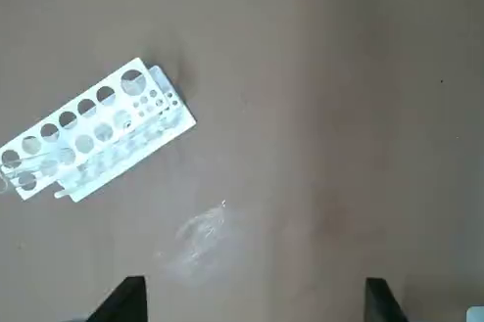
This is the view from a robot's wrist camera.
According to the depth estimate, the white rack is 46 centimetres from the camera.
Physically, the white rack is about 24 centimetres in length.
